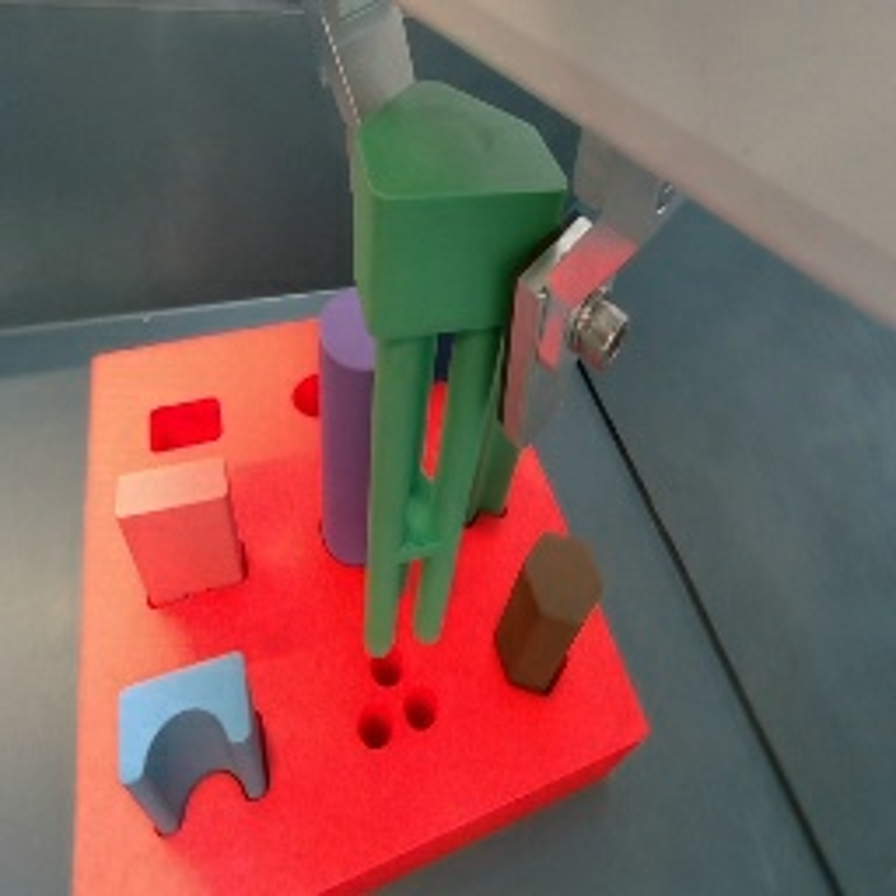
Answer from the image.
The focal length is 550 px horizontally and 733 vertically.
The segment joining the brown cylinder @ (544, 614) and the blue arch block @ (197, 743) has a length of 13.1 cm.
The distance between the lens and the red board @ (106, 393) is 29.0 cm.
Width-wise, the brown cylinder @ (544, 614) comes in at 3.0 cm.
